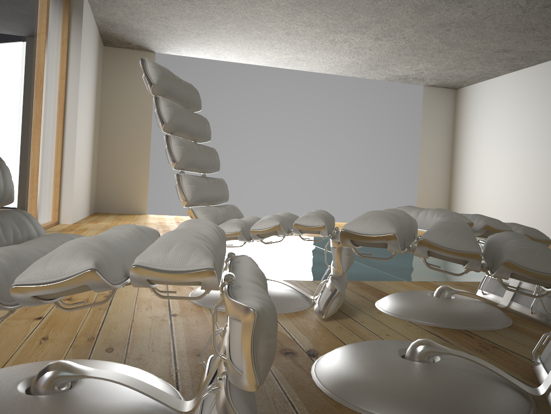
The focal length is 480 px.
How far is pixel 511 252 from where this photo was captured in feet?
3.09

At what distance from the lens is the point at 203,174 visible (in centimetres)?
226

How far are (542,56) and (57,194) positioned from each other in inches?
246

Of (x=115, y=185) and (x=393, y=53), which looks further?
(x=115, y=185)

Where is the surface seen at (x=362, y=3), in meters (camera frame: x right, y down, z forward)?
(0.90, -1.95, 4.93)

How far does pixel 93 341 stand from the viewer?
55.3 inches

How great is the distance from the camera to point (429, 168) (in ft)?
27.6

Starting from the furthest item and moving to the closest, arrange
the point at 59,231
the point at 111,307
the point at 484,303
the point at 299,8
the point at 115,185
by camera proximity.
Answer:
1. the point at 115,185
2. the point at 299,8
3. the point at 59,231
4. the point at 484,303
5. the point at 111,307

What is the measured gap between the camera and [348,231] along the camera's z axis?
3.36 ft

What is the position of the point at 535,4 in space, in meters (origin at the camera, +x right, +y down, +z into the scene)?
(2.56, -1.86, 4.70)

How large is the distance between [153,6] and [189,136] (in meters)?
3.78

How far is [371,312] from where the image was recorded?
1.94m

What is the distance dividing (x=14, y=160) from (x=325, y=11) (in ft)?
11.4

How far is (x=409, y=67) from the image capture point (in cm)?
725

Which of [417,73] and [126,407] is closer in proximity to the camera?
[126,407]

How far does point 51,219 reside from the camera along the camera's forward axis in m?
4.71

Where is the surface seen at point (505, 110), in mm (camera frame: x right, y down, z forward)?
(3515, -1249, 7289)

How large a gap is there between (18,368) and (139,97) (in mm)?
6550

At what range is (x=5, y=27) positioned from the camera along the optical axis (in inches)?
118

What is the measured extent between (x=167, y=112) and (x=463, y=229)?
4.13ft

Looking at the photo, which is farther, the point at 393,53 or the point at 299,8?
the point at 393,53

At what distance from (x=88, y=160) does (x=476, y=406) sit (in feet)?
19.0

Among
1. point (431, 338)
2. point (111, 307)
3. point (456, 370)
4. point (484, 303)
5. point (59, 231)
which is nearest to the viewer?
point (456, 370)
